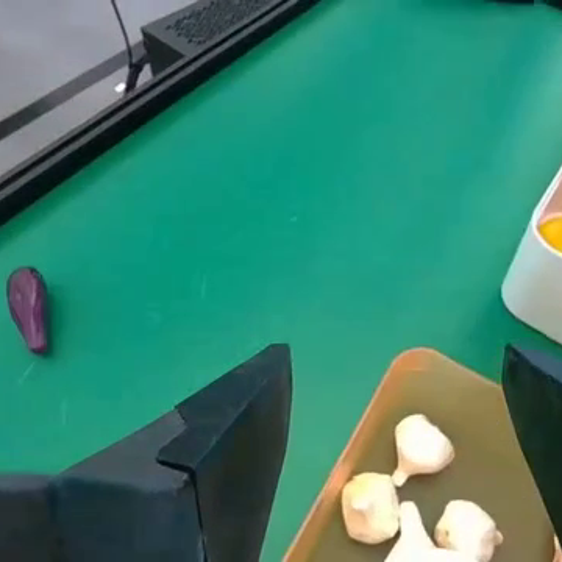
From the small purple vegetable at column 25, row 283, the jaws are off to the right as seen in the photo.
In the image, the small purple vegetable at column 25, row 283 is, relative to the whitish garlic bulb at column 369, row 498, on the left.
